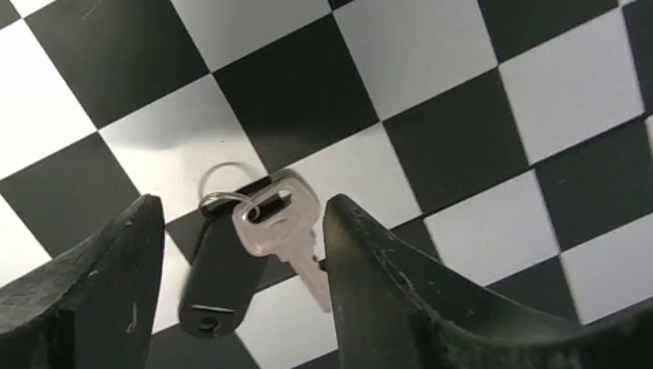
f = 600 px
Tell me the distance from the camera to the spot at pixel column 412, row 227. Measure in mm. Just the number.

192

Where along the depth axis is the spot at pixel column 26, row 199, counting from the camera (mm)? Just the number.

162

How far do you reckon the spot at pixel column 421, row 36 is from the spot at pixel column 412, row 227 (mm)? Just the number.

61

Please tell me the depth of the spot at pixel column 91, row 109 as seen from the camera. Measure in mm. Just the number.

153

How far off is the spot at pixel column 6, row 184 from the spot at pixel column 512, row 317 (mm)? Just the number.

141

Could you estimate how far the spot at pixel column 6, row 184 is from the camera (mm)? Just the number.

159

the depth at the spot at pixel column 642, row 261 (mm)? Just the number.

217

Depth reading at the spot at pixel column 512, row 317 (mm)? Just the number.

76

